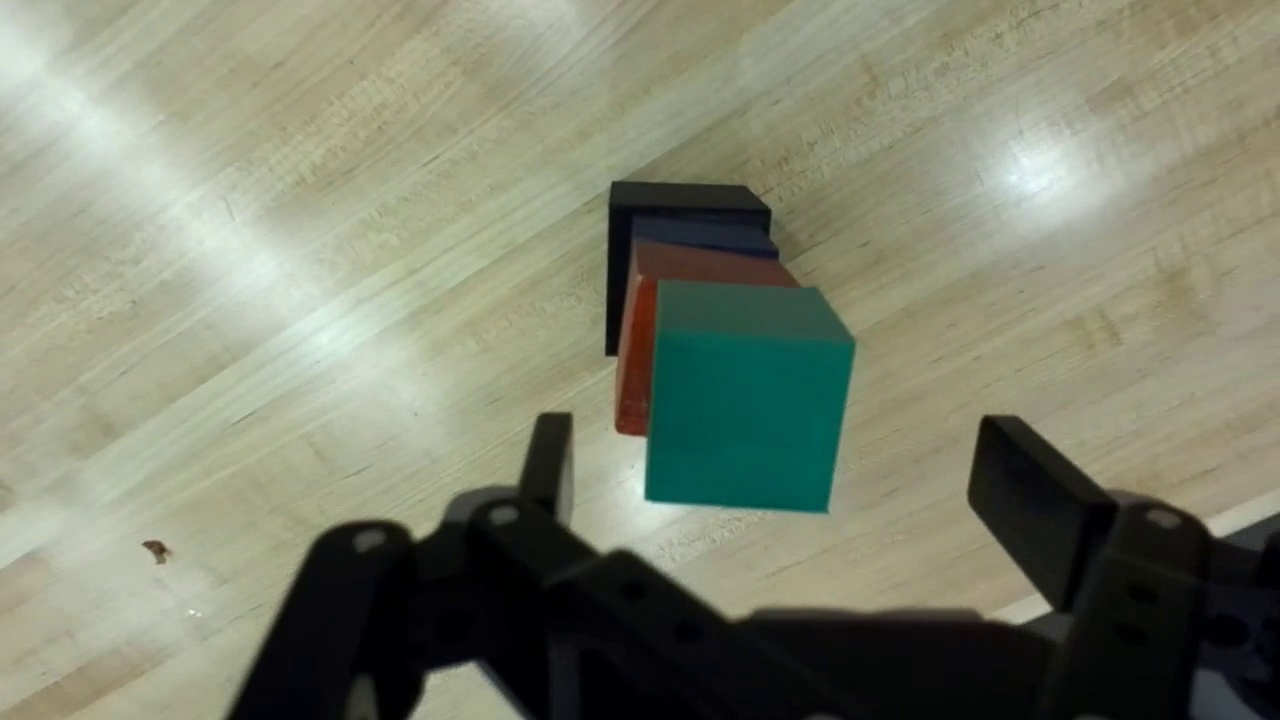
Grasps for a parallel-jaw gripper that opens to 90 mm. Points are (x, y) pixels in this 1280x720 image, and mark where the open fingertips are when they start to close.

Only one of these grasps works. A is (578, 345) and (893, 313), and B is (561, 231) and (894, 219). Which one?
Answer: A

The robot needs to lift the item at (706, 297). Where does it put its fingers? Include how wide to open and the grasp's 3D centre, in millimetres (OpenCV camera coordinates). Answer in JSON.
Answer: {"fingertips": [[608, 387], [852, 398]], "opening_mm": 68, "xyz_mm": [25, 9, 204]}

